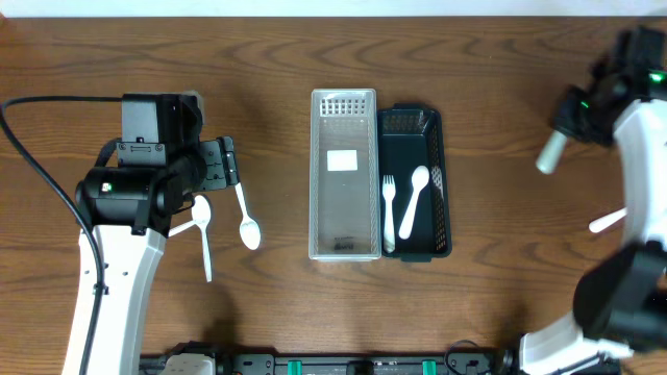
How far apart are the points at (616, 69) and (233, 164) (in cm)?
51.3
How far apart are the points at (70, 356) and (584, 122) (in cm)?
68.2
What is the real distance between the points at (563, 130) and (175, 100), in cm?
56.1
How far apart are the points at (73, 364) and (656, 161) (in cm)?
57.4
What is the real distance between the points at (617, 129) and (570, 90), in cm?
18.8
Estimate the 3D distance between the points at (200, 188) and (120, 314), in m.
0.241
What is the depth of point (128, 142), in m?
0.488
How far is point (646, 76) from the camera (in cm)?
53.5
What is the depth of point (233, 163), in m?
0.634
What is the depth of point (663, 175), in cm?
47.1
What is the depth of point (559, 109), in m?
0.715
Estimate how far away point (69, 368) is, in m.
0.393
